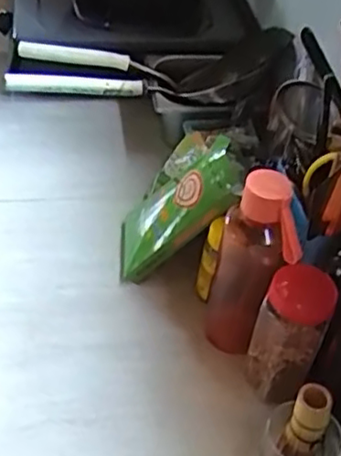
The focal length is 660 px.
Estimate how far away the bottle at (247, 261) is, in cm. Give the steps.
Edge pixels: (278, 171), (237, 354)
True span: about 20.4 cm
Span in pixels = sqrt((278 - 237)^2 + (354 - 171)^2) = 188 px
Distance = focal length * true span / span in pixels = 660 * 20.4 / 188 = 71.6 cm
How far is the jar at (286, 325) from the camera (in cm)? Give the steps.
Edge pixels: (314, 266), (261, 399)
True span: about 15.0 cm
Span in pixels = sqrt((314 - 261)^2 + (399 - 266)^2) = 143 px
Distance = focal length * true span / span in pixels = 660 * 15.0 / 143 = 69.2 cm
